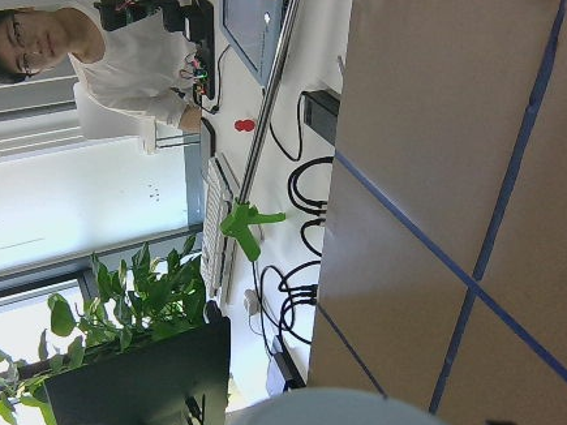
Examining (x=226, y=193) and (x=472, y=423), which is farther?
(x=226, y=193)

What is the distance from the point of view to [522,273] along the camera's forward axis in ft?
1.561

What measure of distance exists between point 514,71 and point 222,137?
0.886m

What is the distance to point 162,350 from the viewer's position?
3.260 ft

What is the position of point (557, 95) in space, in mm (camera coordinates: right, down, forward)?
(180, -77, 411)

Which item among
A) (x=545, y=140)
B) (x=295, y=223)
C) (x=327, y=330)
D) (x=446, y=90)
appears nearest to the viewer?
(x=545, y=140)

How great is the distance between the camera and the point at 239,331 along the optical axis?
1.458m

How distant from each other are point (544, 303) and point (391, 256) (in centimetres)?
19.5

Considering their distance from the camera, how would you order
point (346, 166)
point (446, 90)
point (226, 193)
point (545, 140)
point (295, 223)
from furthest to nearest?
point (226, 193)
point (295, 223)
point (346, 166)
point (446, 90)
point (545, 140)

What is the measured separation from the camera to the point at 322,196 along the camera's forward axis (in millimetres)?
872

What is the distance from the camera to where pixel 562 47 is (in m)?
0.399

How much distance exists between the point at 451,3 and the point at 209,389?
2.812 ft

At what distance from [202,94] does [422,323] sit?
0.829 meters

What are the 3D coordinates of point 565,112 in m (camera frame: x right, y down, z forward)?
(0.183, -0.065, 0.408)

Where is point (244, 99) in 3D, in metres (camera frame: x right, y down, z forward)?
(-0.072, -0.206, 1.106)

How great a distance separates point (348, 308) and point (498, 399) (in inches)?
9.77

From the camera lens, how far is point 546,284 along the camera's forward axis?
457mm

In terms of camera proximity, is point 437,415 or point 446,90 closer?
point 446,90

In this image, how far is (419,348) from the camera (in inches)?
24.91

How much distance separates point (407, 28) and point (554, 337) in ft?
0.911

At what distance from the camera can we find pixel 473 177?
50.0cm

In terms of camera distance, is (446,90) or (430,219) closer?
(446,90)

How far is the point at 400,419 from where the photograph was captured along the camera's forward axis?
12.7 cm
